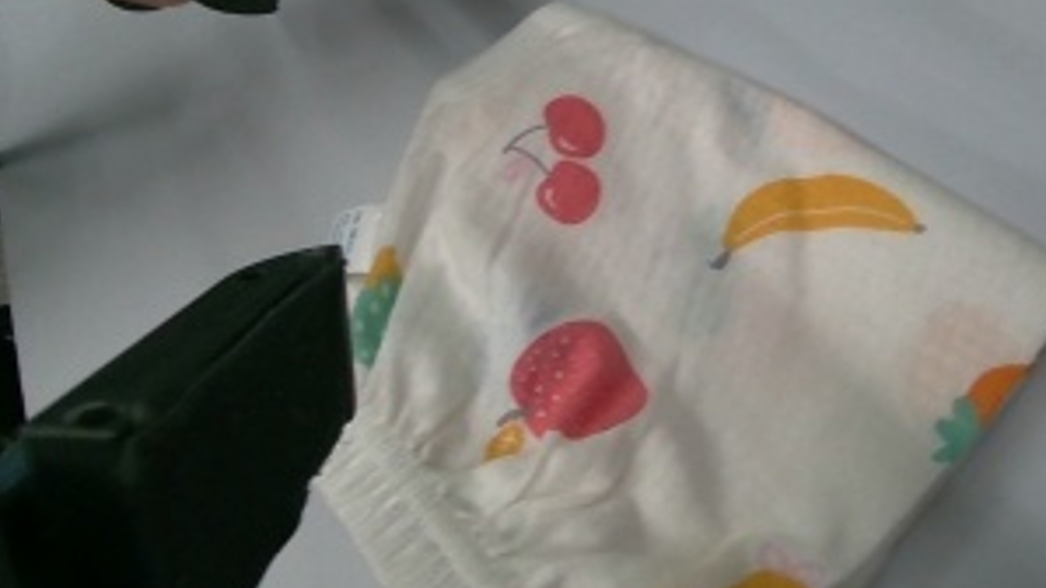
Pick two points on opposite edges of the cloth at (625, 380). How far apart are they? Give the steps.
Actual size ≈ 13.1 cm
Endpoints: (377, 237), (898, 538)
Size in pixels = √((898 - 377)² + (538 - 237)²) = 602 px
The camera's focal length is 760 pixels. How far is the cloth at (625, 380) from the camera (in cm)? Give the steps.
Depth = focal length × actual size / size in pixels = 760 × 13.1 / 602 = 16.5 cm
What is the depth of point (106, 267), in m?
0.282
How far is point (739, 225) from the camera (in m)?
0.176
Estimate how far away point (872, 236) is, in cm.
16.0
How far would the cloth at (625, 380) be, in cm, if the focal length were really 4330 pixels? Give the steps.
Depth = focal length × actual size / size in pixels = 4330 × 13.1 / 602 = 94.2 cm
